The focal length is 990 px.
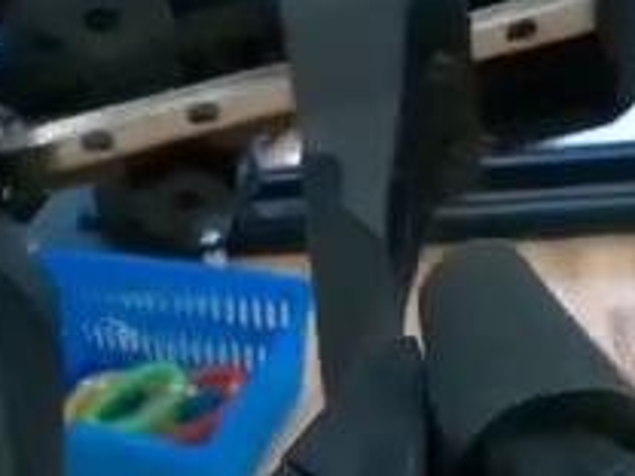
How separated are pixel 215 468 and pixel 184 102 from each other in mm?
229

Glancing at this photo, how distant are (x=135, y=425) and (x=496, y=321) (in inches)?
13.47

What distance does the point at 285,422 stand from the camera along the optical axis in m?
0.448

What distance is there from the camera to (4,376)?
15.5 centimetres

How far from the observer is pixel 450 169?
17.7cm

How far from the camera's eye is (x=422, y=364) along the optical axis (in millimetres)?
96

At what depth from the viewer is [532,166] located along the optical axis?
0.570m

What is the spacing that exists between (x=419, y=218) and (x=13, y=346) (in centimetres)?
6.9

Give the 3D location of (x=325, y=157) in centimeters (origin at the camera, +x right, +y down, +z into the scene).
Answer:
(0.1, -1.3, 15.5)

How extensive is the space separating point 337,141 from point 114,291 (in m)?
0.348

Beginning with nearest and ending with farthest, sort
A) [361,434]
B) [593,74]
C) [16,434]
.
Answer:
[361,434] < [16,434] < [593,74]

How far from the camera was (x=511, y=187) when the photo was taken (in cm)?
56.6

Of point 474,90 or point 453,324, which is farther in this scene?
point 474,90

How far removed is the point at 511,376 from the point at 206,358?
0.398m

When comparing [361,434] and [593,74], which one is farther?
[593,74]

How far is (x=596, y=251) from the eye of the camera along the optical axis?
0.526 m

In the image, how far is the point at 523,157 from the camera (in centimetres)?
57.8

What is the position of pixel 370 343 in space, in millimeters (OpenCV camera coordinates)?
(8, 16, 148)

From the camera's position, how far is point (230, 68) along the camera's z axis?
183mm

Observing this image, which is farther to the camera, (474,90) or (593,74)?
(593,74)

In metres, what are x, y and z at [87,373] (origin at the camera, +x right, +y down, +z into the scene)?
(-0.115, 0.068, 0.497)

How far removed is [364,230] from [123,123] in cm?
5.5

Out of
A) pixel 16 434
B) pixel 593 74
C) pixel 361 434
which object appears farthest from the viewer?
pixel 593 74
